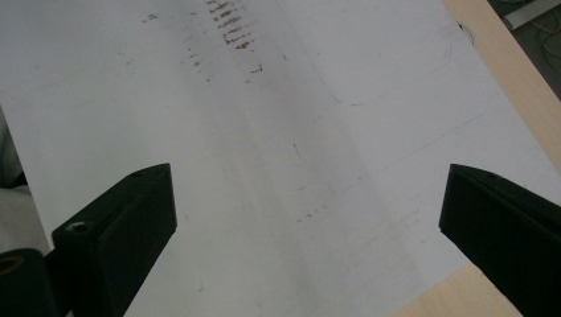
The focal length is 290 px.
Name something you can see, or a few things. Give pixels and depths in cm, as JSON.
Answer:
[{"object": "smudges", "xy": [228, 27], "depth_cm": 31.9}]

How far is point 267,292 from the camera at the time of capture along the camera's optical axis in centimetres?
25.8

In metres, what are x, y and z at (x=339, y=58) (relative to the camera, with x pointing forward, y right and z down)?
(0.327, 0.068, -0.113)

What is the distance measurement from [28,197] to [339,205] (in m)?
0.415

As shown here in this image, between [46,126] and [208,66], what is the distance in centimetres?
16.3

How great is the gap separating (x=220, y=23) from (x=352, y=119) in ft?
0.595

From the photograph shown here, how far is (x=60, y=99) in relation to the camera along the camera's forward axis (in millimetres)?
278

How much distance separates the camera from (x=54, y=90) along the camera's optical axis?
279 mm

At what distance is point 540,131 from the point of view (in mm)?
355

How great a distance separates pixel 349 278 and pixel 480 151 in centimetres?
20.6

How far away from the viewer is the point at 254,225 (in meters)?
0.271

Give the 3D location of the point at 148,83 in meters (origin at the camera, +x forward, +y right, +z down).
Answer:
(0.292, -0.134, -0.076)

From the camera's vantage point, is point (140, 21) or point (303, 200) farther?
point (140, 21)

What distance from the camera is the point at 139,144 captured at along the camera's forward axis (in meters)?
0.277

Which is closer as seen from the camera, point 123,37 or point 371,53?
point 123,37

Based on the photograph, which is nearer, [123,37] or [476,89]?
[123,37]

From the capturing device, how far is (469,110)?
0.331 metres

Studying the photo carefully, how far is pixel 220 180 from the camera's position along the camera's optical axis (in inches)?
10.93
